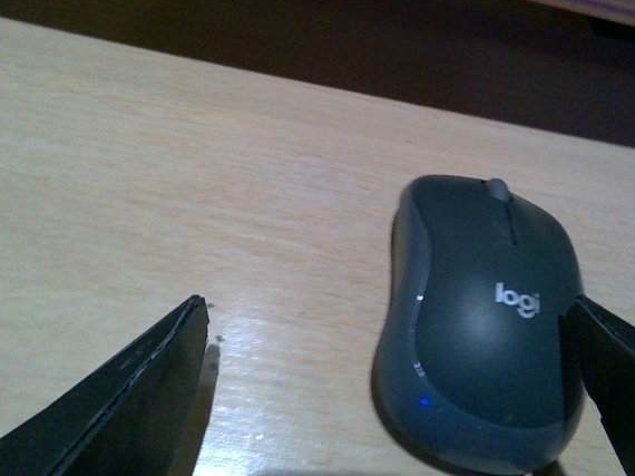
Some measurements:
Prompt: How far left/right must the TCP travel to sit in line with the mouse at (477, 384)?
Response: 2.1 centimeters right.

